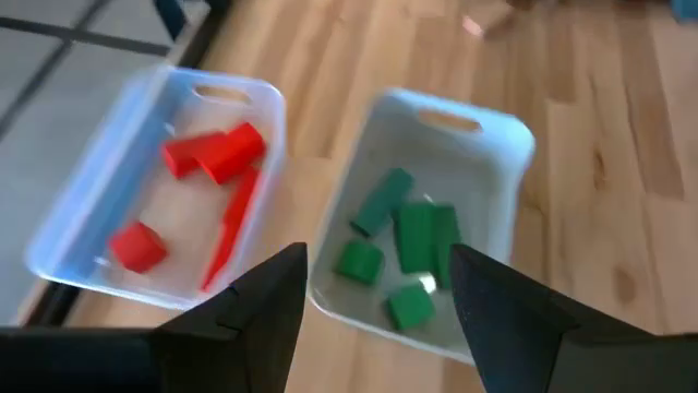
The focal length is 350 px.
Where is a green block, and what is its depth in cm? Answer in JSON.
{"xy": [386, 197], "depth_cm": 33.3}
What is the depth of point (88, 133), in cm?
142.1
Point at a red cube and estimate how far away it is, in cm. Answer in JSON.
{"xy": [136, 245], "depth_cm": 29.5}
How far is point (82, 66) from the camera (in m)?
1.58
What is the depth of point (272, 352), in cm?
7.2
